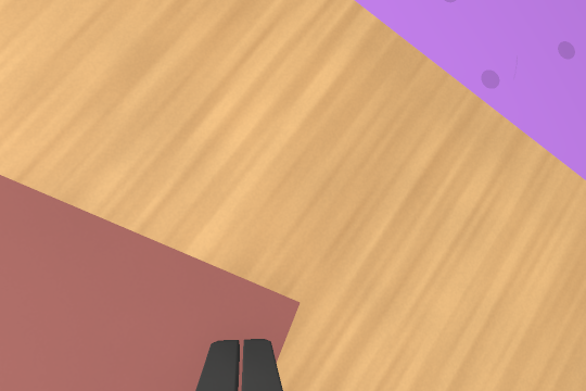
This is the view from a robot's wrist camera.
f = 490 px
required lateral move for pixel (161, 164)	left
pixel (578, 343) left/right from fingers	right 9.5cm
end effector to pixel (161, 164) axial	4.0cm
